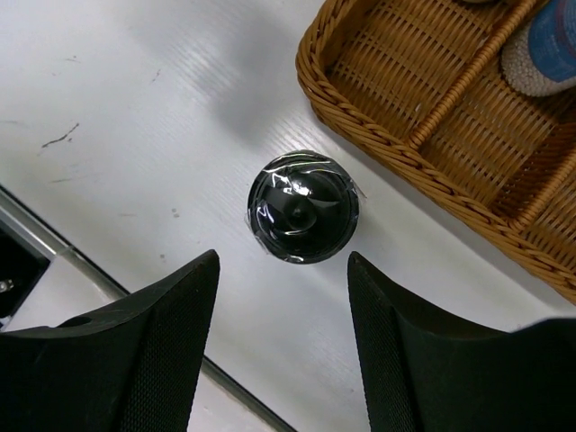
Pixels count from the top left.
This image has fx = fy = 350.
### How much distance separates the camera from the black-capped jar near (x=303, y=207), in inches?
7.1 in.

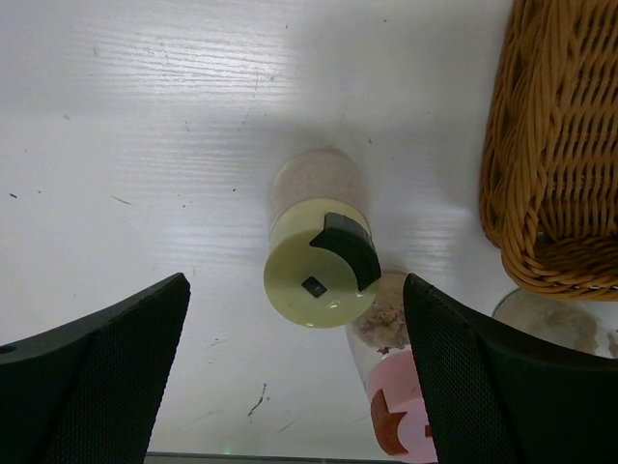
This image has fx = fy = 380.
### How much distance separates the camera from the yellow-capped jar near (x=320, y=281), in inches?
5.9 in.

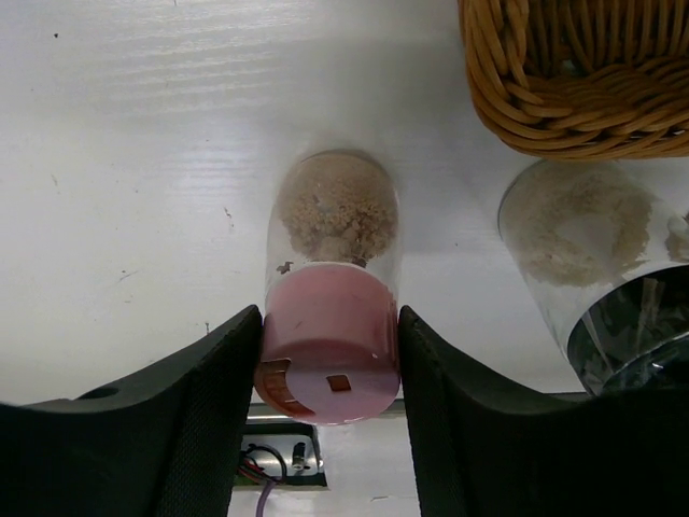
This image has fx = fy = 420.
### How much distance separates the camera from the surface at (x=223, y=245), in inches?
9.1 in.

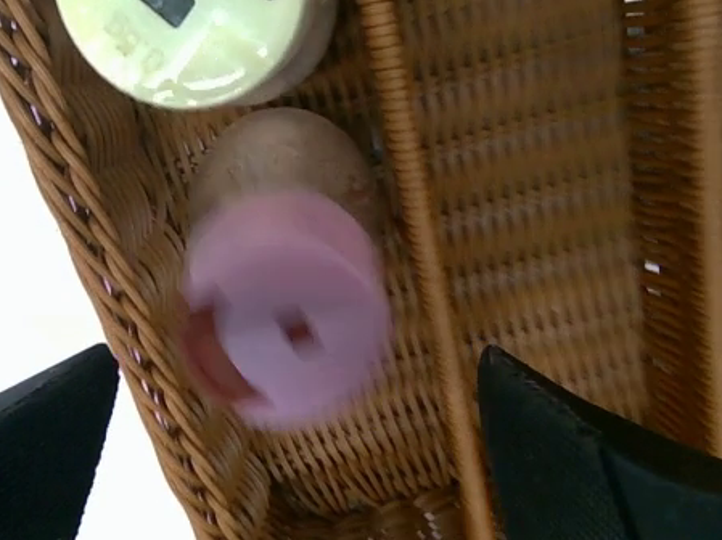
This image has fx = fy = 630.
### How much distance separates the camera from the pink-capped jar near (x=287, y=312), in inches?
5.3 in.

